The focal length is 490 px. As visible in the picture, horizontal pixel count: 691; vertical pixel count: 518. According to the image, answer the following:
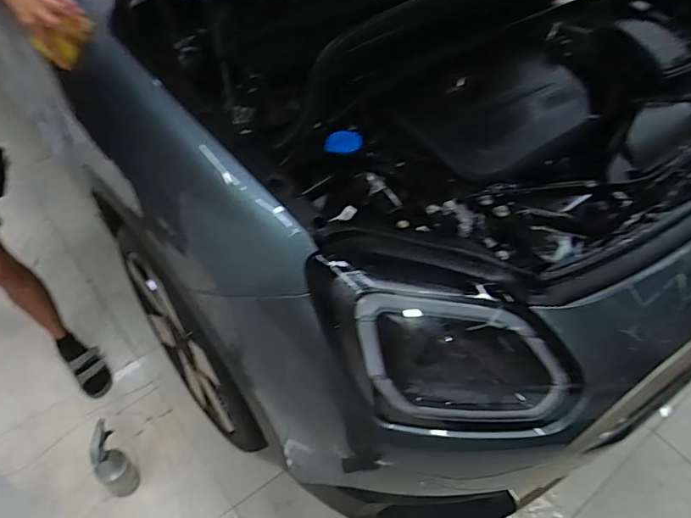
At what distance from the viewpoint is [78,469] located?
1.28m

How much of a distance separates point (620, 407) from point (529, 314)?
273 mm

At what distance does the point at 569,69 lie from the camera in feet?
4.17

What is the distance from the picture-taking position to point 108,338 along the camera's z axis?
5.171 ft

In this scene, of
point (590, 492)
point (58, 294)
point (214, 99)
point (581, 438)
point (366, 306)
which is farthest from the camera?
point (58, 294)

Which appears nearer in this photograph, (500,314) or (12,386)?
(500,314)

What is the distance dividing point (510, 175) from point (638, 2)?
865mm

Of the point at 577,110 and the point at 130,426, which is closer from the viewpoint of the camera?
the point at 577,110

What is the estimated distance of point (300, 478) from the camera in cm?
107.8

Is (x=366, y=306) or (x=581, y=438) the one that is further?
(x=581, y=438)

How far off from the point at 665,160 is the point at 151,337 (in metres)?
1.45

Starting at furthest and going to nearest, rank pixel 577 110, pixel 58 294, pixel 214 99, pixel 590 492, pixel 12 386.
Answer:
pixel 58 294 → pixel 12 386 → pixel 590 492 → pixel 577 110 → pixel 214 99

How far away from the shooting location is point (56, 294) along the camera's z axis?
168.4 cm

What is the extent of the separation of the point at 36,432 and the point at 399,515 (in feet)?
3.47

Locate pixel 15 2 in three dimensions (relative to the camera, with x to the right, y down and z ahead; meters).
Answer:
(-0.565, -0.433, 0.830)

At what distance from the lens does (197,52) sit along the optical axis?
37.92 inches

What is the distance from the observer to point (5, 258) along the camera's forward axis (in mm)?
1181

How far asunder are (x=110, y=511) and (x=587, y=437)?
1183 millimetres

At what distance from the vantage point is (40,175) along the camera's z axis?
181.9 centimetres

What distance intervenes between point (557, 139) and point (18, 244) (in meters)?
1.81

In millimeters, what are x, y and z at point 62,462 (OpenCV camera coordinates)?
(-809, 581, 1275)

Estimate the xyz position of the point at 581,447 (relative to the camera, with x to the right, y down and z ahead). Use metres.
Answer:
(0.398, 0.326, 0.853)

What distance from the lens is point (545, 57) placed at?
4.252 ft
